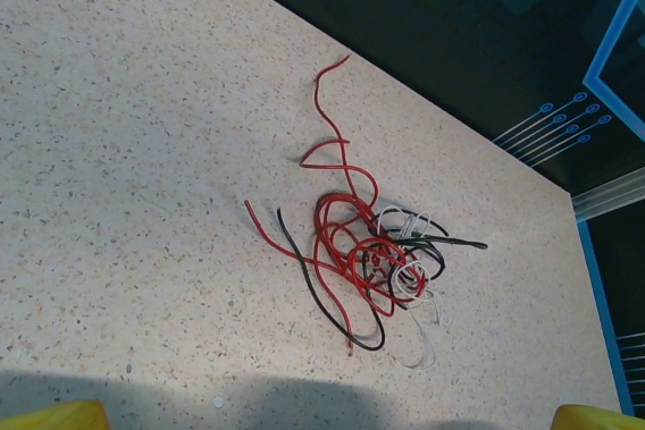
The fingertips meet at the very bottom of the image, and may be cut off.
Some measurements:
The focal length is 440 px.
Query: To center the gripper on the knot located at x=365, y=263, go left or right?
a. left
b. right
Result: b. right
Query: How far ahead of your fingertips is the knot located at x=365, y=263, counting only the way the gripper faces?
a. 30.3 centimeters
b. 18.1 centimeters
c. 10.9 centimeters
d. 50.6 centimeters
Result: a. 30.3 centimeters
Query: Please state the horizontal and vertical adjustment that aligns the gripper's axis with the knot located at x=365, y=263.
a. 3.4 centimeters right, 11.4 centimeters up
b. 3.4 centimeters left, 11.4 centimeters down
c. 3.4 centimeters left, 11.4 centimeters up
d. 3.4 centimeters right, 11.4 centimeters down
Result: d. 3.4 centimeters right, 11.4 centimeters down
